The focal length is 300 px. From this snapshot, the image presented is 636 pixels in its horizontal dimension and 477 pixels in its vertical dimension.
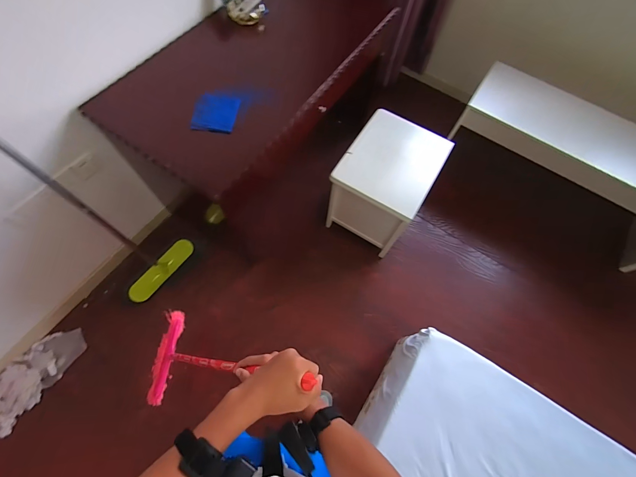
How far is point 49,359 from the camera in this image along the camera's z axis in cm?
137.1

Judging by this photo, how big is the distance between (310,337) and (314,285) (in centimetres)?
26.7

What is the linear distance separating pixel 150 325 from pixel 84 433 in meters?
0.54

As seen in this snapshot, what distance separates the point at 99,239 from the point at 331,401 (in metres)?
1.31

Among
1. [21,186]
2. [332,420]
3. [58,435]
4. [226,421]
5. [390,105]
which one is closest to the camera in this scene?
[226,421]

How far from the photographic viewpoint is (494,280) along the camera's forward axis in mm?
1666

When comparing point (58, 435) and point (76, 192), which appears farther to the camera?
point (58, 435)

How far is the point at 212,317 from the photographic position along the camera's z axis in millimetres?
1481

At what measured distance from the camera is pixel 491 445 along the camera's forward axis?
92.8 centimetres

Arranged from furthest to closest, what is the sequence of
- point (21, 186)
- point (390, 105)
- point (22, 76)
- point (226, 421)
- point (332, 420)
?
point (390, 105)
point (21, 186)
point (22, 76)
point (332, 420)
point (226, 421)

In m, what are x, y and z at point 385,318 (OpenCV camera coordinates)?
(0.338, 0.400, 1.492)

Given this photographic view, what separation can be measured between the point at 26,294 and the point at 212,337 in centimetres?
91.7

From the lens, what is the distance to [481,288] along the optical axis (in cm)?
167.5

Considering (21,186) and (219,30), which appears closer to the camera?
(21,186)

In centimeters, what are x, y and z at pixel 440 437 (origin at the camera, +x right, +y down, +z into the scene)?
(37.9, 61.6, 92.0)

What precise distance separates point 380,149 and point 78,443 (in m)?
1.94

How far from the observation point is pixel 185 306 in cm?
150.6

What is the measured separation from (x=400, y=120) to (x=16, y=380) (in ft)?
6.86

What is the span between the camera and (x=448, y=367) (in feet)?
3.32

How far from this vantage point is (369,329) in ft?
4.90

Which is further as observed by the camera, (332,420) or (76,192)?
(76,192)

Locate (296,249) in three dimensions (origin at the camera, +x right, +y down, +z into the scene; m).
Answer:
(-0.116, 0.060, 1.625)

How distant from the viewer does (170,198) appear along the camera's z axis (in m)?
1.65
